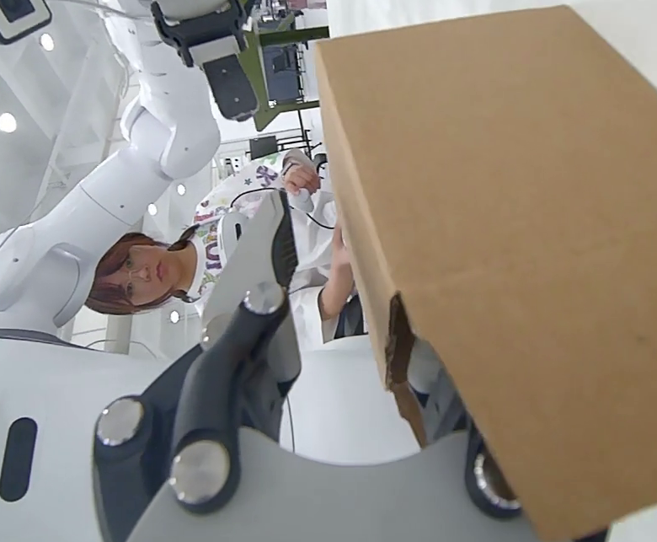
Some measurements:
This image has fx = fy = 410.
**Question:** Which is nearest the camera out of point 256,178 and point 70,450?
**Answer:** point 70,450

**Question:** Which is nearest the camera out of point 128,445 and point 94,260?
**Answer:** point 128,445

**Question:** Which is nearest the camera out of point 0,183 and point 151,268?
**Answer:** point 151,268

